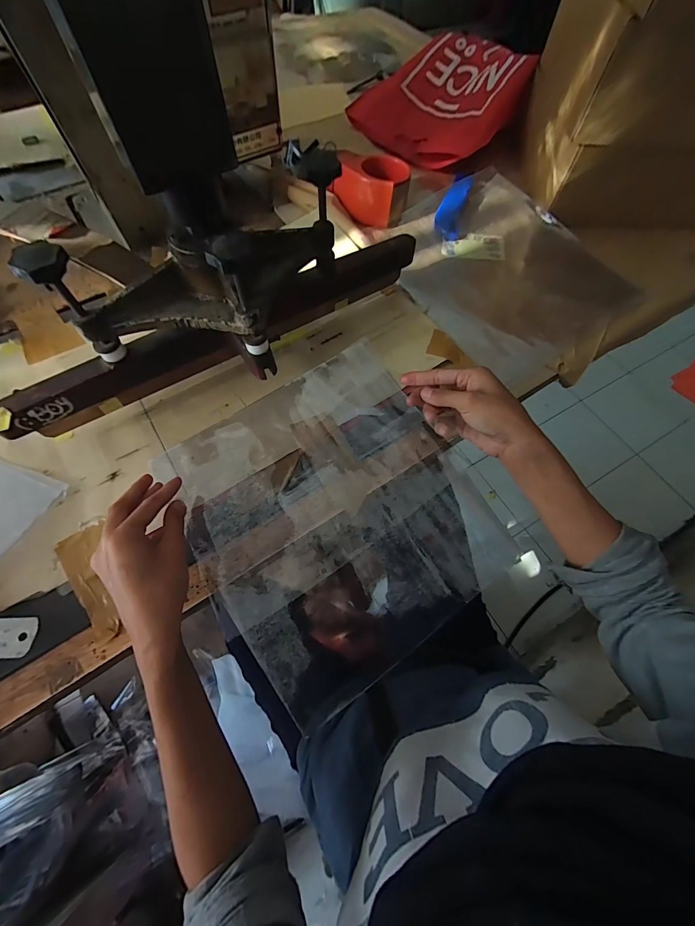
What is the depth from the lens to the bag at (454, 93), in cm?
61.3
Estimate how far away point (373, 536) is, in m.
0.341
